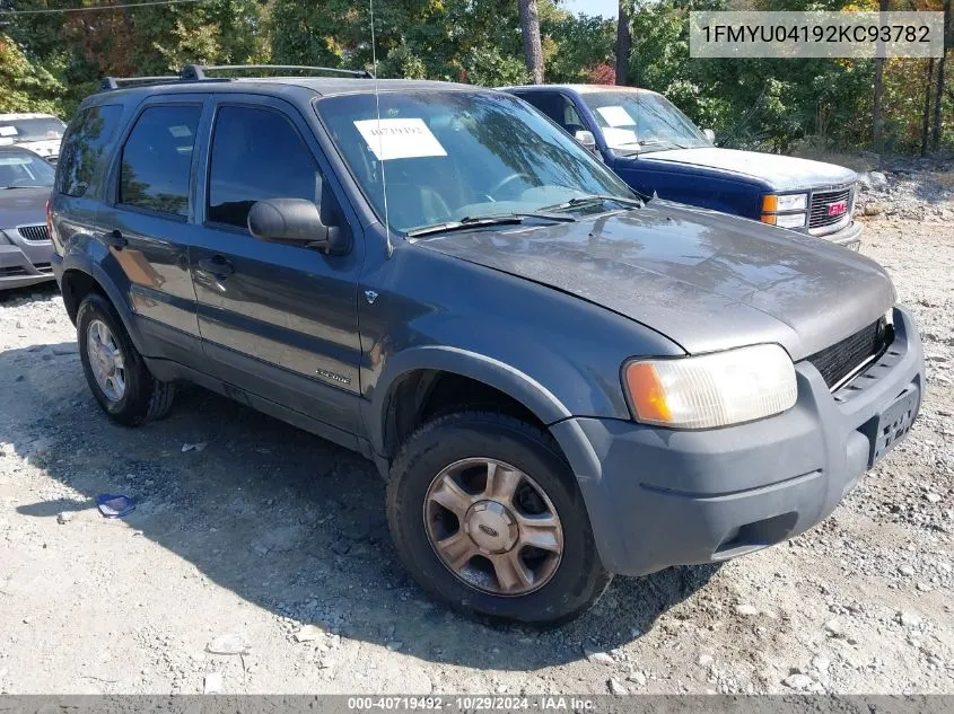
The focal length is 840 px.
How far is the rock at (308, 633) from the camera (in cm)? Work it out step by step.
Endpoints: (294, 635), (323, 631)
True size ~ 11.0 cm
Size in the image = sqrt((323 - 294)**2 + (635 - 631)**2) = 29 px
Distance from the camera = focal length * true size / size in the image = 840 * 11.0 / 29 = 318.6 cm
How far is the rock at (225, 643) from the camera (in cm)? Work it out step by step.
Endpoints: (206, 645), (249, 645)
True size ~ 15.6 cm
Size in the image = 249 - 206 = 43 px
Distance from the camera = focal length * true size / size in the image = 840 * 15.6 / 43 = 304.7 cm
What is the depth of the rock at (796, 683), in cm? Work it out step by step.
Endpoints: (782, 682), (812, 682)
True size ~ 9.8 cm
Size in the image = 812 - 782 = 30 px
Distance from the camera = focal length * true size / size in the image = 840 * 9.8 / 30 = 274.4 cm
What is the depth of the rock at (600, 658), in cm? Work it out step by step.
Endpoints: (585, 655), (614, 660)
True size ~ 10.5 cm
Size in the image = sqrt((614 - 585)**2 + (660 - 655)**2) = 29 px
Distance from the camera = focal length * true size / size in the image = 840 * 10.5 / 29 = 304.1 cm
